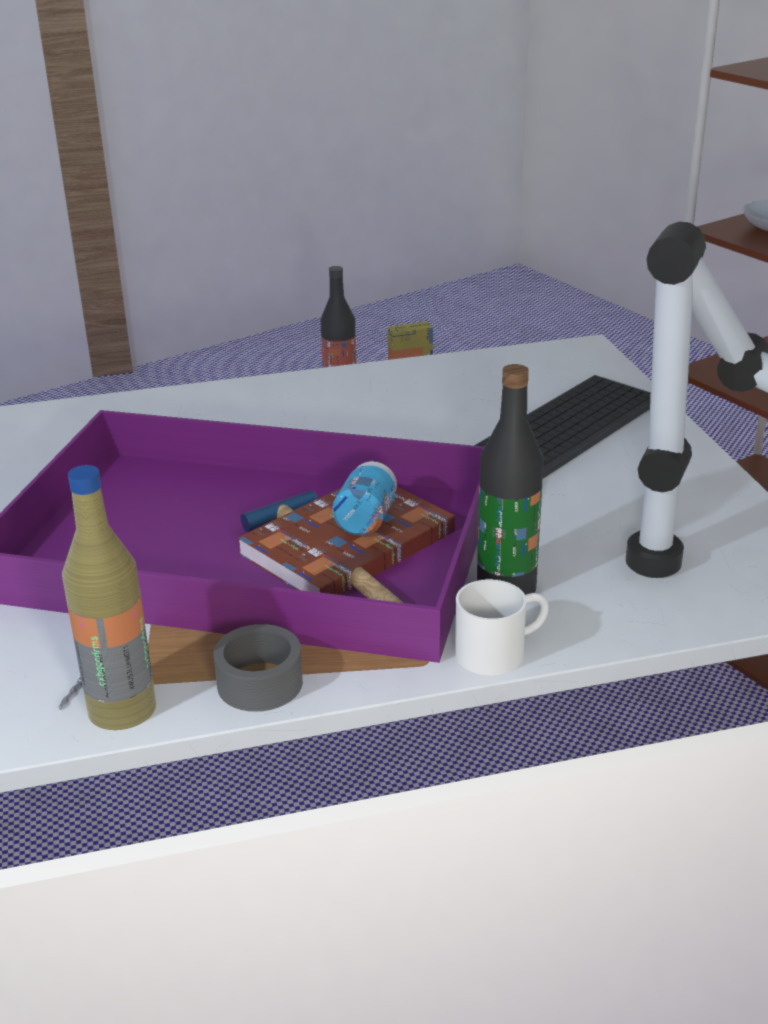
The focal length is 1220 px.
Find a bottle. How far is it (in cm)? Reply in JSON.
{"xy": [510, 491], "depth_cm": 144.5}
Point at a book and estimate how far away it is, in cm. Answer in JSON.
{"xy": [336, 552], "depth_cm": 158.1}
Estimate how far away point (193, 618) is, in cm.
148.1
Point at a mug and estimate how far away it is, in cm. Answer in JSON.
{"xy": [493, 636], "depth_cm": 137.8}
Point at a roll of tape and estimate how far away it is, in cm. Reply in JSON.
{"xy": [256, 651], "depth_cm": 142.3}
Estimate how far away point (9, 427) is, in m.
1.97
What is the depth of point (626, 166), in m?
4.09
